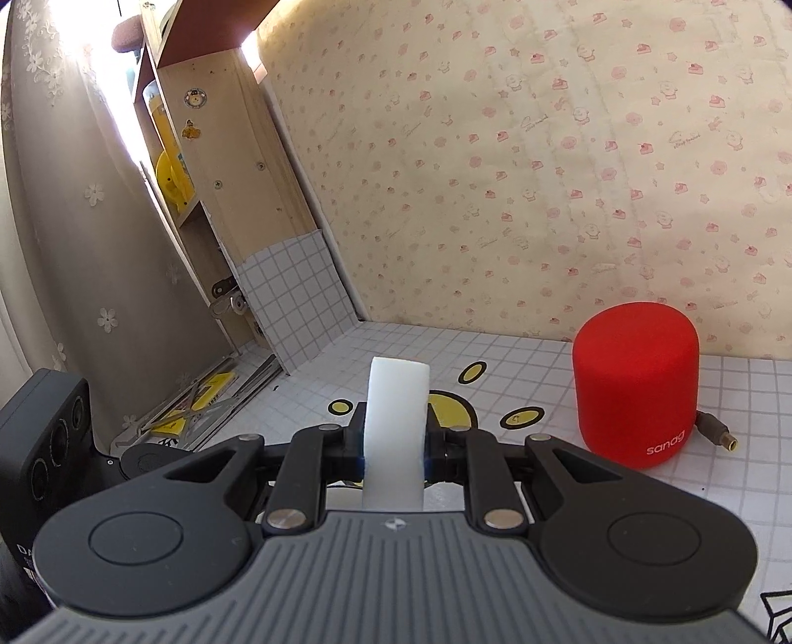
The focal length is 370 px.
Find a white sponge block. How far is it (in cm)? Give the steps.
Position in the image: (394, 430)
Endpoints: (364, 433), (424, 436)
Apparent size = sqrt((424 - 364)**2 + (436 - 433)**2) = 60 px
True size ~ 1.7 cm
Depth = focal length * true size / apparent size = 370 * 1.7 / 60 = 10.5 cm
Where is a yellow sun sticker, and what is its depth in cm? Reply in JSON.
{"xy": [523, 416], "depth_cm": 26.2}
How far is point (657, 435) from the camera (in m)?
0.154
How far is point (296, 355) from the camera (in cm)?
47.9
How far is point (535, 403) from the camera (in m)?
0.269
